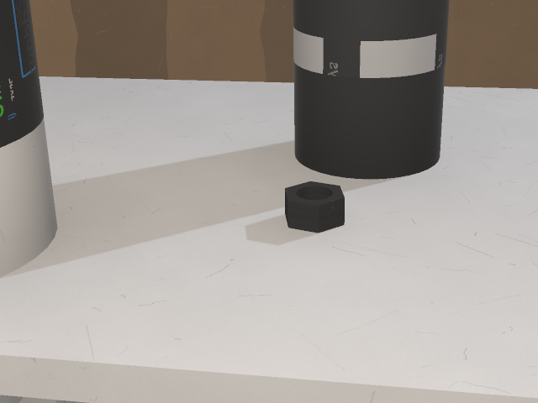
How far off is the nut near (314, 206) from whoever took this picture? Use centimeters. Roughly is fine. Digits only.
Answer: 29
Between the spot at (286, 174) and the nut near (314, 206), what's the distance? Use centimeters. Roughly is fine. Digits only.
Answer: 6
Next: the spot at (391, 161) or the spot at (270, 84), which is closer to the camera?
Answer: spot at (391, 161)
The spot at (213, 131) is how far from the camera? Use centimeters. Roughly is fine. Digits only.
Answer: 40
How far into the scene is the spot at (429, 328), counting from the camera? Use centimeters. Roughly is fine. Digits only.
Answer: 24
